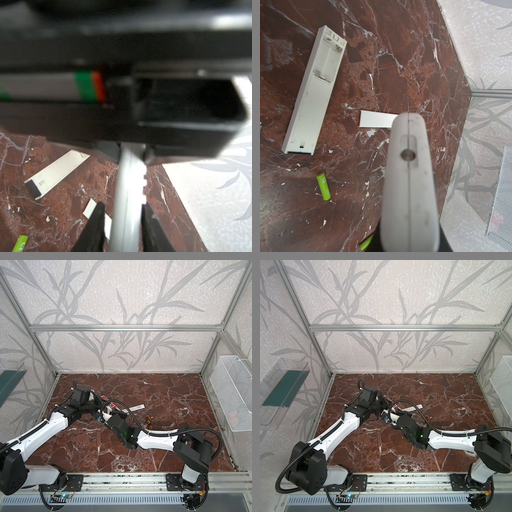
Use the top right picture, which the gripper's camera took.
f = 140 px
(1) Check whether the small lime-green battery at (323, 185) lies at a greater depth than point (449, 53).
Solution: No
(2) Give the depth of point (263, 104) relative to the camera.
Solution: Roughly 18 centimeters
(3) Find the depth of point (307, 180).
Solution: Roughly 23 centimeters
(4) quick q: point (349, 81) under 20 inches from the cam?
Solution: Yes
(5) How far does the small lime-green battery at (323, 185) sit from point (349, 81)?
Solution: Roughly 16 centimeters
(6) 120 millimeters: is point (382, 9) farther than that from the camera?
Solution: Yes
